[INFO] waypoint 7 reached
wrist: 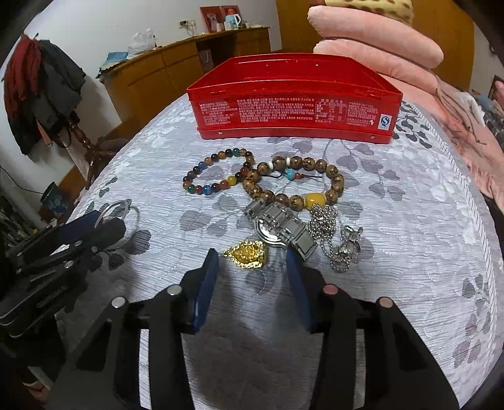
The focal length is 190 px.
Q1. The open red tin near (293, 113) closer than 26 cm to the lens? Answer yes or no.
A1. Yes.

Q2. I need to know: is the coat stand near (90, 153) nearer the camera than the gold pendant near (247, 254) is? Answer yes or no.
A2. No.

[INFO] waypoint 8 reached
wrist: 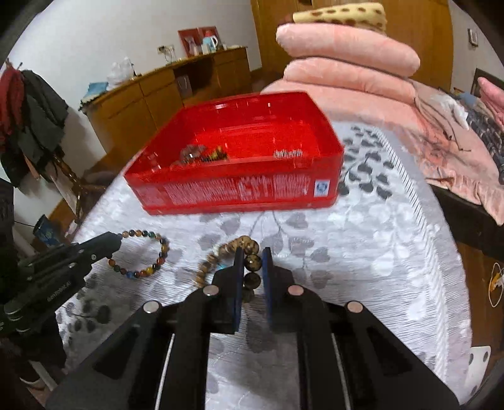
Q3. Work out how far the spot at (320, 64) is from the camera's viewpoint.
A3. 62.6 cm.

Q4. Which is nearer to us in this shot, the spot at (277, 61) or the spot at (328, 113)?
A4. The spot at (328, 113).

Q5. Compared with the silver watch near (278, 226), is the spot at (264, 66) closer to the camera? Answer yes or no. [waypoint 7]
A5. No.

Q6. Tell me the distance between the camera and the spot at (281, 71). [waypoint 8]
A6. 308.3 cm.

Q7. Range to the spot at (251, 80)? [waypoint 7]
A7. 34.3 cm.

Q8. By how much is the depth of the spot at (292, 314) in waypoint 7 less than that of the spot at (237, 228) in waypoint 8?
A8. 10.3 cm.

